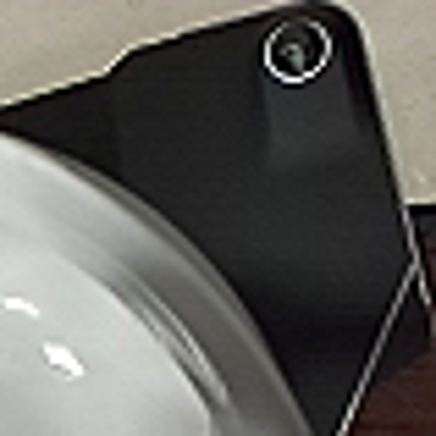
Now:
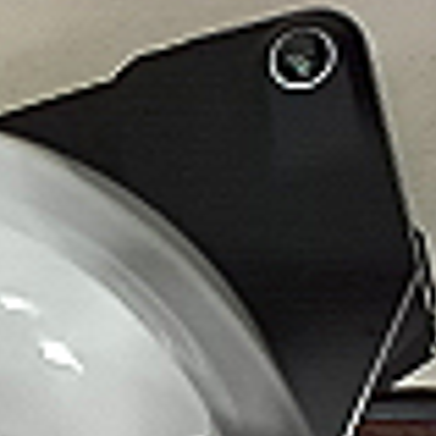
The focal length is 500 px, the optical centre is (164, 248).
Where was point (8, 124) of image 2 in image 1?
[4, 120]
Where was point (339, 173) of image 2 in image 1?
[334, 168]
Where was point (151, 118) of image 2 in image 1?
[146, 113]
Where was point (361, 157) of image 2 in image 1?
[356, 151]
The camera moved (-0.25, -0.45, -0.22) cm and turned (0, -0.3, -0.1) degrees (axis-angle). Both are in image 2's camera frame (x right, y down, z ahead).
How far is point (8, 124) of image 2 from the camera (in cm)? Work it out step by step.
Match in image 1: (4, 120)
Lens distortion: small
With the camera's turn undone = (4, 120) rotated by (0, 0.3, 0.1) degrees = (7, 120)
Disparity in y = 120 - 124 = -4 px, too small to triangulate
Depth ≈ 61.5 cm
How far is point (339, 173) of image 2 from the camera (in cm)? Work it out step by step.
Match in image 1: (334, 168)
Lens distortion: small
With the camera's turn undone = (334, 168) rotated by (0, 0.3, 0.1) degrees = (337, 168)
Disparity in y = 168 - 173 = -5 px, too small to triangulate
Depth ≈ 39.5 cm
